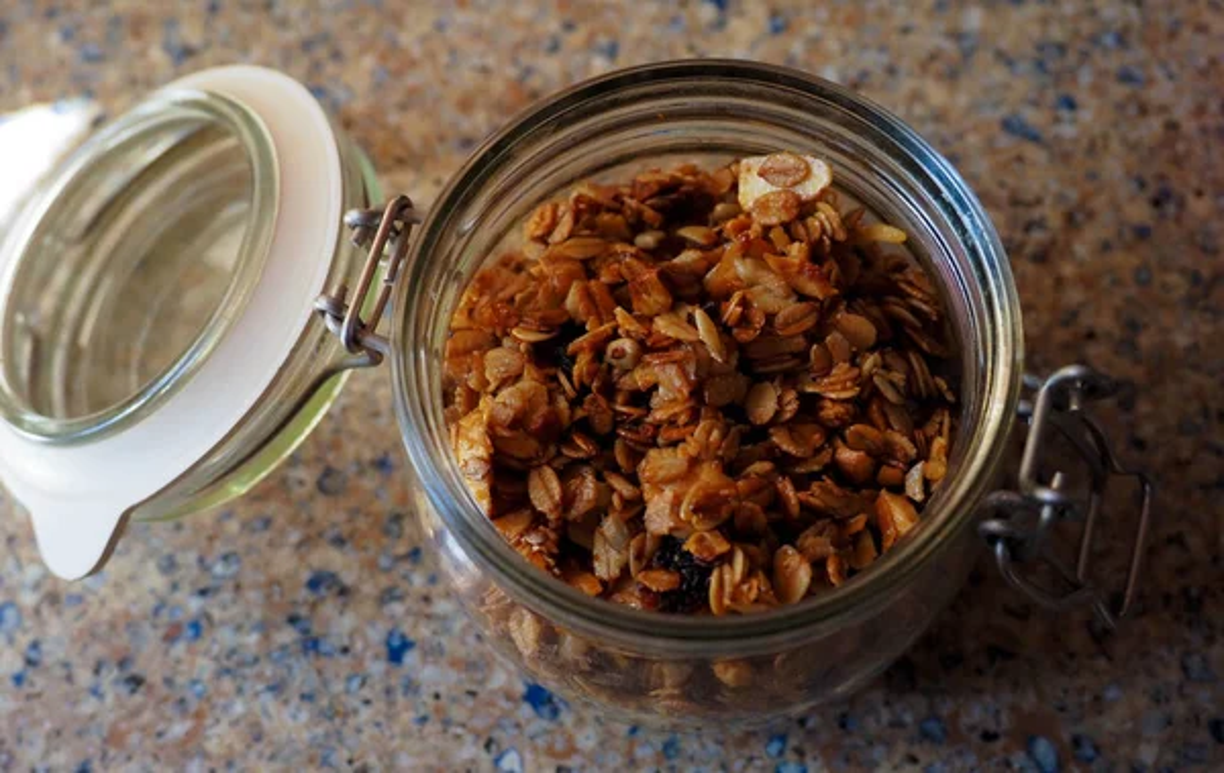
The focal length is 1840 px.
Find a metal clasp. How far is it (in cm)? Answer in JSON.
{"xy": [1057, 500], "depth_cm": 27.5}
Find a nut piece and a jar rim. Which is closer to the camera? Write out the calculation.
Nut piece: pixel (774, 170), depth ≈ 30.1 cm
Jar rim: pixel (759, 623), depth ≈ 26.4 cm
Depths: 26.4 < 30.1
Answer: jar rim
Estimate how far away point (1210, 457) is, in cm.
34.2
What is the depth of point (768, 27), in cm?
38.7
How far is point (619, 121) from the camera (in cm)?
30.9
